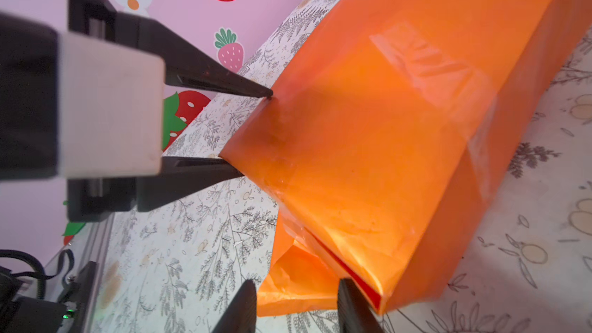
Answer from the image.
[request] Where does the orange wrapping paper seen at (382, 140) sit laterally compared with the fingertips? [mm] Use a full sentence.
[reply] The side offset from the fingertips to the orange wrapping paper seen at (382, 140) works out to 34 millimeters to the right.
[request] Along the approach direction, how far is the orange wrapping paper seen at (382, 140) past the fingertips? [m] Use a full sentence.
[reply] In the pointing direction, the distance still to close between the jaws and the orange wrapping paper seen at (382, 140) is 0.027 meters.
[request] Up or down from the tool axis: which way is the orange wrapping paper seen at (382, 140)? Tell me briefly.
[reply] You'd move up.
